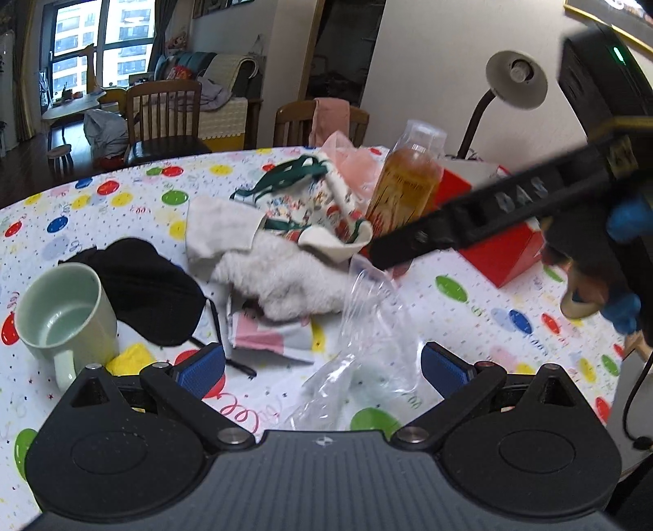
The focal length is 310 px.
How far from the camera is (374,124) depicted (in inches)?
46.97

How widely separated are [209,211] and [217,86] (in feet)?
5.972

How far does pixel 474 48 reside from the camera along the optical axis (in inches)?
28.01

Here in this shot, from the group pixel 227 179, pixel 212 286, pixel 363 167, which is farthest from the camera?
pixel 227 179

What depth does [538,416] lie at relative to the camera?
5.5 cm

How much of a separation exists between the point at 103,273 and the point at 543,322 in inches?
21.85

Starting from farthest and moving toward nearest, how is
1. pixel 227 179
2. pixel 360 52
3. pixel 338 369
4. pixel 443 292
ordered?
pixel 360 52, pixel 227 179, pixel 443 292, pixel 338 369

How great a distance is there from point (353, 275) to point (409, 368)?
0.108m

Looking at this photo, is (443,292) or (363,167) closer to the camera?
(443,292)

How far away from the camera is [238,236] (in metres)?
0.287

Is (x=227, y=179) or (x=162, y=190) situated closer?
(x=162, y=190)

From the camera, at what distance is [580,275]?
139mm

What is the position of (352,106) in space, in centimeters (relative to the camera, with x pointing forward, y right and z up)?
(113.9, 12.0, 68.6)

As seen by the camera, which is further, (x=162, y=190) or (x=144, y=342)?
(x=162, y=190)

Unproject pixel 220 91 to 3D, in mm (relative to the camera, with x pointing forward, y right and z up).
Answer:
(1605, -647, 1131)

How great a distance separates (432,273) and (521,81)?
1.634 ft

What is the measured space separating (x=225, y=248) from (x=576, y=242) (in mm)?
283

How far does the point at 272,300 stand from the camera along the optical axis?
251 mm

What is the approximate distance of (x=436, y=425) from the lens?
6.2 cm

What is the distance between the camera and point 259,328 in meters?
0.249

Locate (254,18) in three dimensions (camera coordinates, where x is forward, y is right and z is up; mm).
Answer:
(1659, -514, 1898)

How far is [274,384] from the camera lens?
241 mm

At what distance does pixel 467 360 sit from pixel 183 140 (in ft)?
5.620
